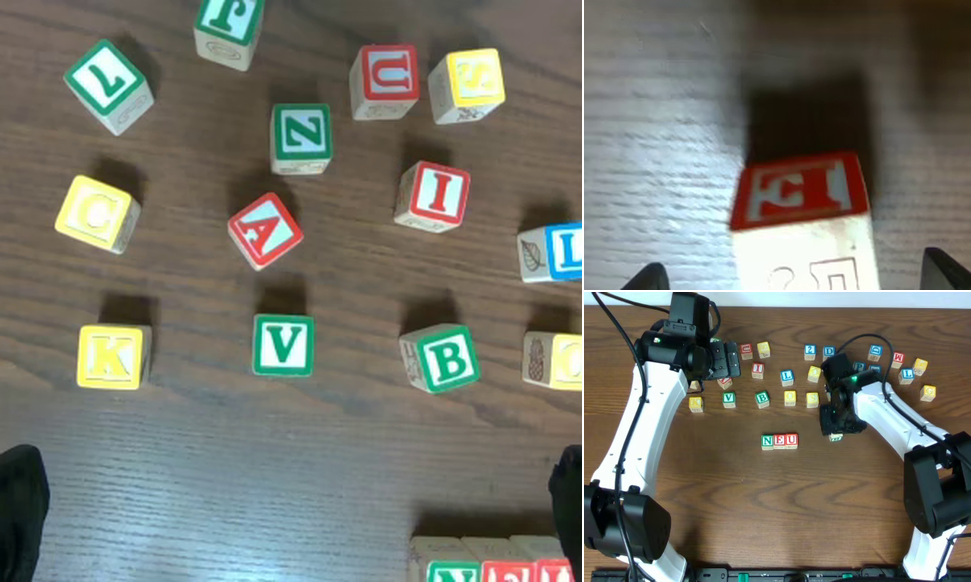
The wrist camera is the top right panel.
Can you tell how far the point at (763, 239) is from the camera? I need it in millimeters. about 98 millimeters
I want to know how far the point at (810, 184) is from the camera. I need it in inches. about 4.3 inches
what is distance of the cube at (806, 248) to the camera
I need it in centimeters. about 9.8 centimeters
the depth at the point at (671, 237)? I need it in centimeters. about 13.7 centimeters
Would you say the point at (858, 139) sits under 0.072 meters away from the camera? no
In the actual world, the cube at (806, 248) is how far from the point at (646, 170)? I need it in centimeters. about 5.3 centimeters
